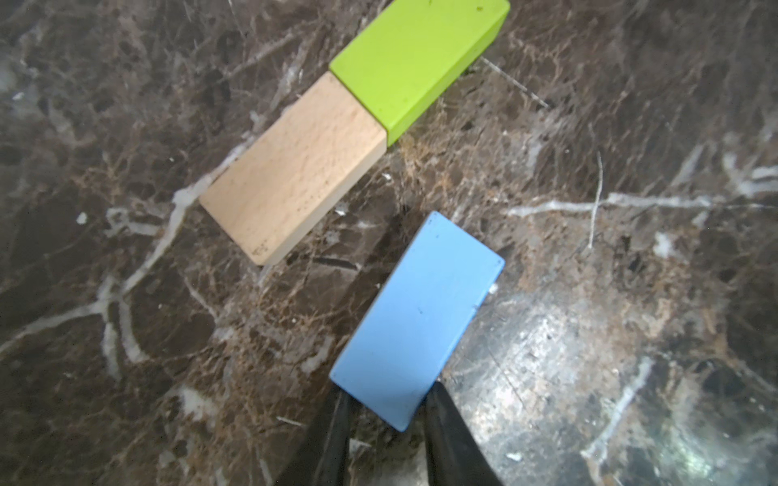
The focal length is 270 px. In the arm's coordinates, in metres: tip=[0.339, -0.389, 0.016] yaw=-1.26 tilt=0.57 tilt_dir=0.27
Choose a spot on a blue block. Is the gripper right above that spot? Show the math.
Blue block: at (416, 320)
Going straight down, the gripper lands at: (385, 396)
Gap right in the image ≈ 0.009 m
Gap up in the image ≈ 0.025 m
Image right, in the arm's axes = (cos(yaw), sin(yaw)) = (cos(-1.26), sin(-1.26)) = (0.306, -0.952)
Image up, in the arm's axes = (-sin(yaw), cos(yaw)) = (0.952, 0.306)
Move = gap right × image right + gap up × image up = 0.009 × (0.306, -0.952) + 0.025 × (0.952, 0.306) = (0.027, -0.001) m
Target = tip + move = (0.339, -0.389) + (0.027, -0.001) = (0.366, -0.390) m
Distance to move = √(0.027² + (-0.001)²) = 0.027 m
Lined up (within 0.02 m)? 0.027 ≥ 0.02, so no
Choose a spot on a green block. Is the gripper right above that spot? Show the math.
Green block: at (416, 59)
Going straight down, the gripper lands at: (385, 396)
Gap right in the image ≈ 0.010 m
Gap up in the image ≈ 0.107 m
Image right, in the arm's axes = (cos(yaw), sin(yaw)) = (cos(-1.26), sin(-1.26)) = (0.306, -0.952)
Image up, in the arm's axes = (-sin(yaw), cos(yaw)) = (0.952, 0.306)
Move = gap right × image right + gap up × image up = 0.010 × (0.306, -0.952) + 0.107 × (0.952, 0.306) = (0.105, 0.023) m
Target = tip + move = (0.339, -0.389) + (0.105, 0.023) = (0.444, -0.366) m
Distance to move = √(0.105² + 0.023²) = 0.107 m
Lined up (within 0.02 m)? 0.107 ≥ 0.02, so no
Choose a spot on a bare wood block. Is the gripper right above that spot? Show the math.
Bare wood block: at (295, 172)
Going straight down, the gripper lands at: (385, 396)
Gap right in the image ≈ -0.030 m
Gap up in the image ≈ 0.071 m
Image right, in the arm's axes = (cos(yaw), sin(yaw)) = (cos(-1.26), sin(-1.26)) = (0.306, -0.952)
Image up, in the arm's axes = (-sin(yaw), cos(yaw)) = (0.952, 0.306)
Move = gap right × image right + gap up × image up = -0.030 × (0.306, -0.952) + 0.071 × (0.952, 0.306) = (0.058, 0.050) m
Target = tip + move = (0.339, -0.389) + (0.058, 0.050) = (0.397, -0.339) m
Distance to move = √(0.058² + 0.050²) = 0.077 m
Lined up (within 0.02 m)? 0.077 ≥ 0.02, so no
